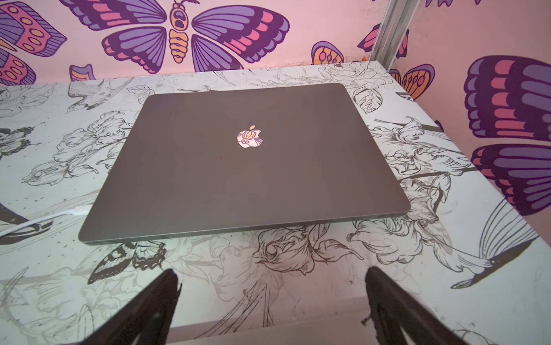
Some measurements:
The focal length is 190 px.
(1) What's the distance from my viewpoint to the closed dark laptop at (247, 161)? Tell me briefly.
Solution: About 0.217m from the camera.
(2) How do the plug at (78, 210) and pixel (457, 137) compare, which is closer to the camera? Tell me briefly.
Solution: That's the plug at (78, 210).
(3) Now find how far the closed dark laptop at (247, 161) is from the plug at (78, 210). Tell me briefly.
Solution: About 0.177m.
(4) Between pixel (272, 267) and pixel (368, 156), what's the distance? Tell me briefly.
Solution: The distance is about 0.152m.
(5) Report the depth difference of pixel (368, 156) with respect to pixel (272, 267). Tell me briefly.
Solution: Something like 0.054m.
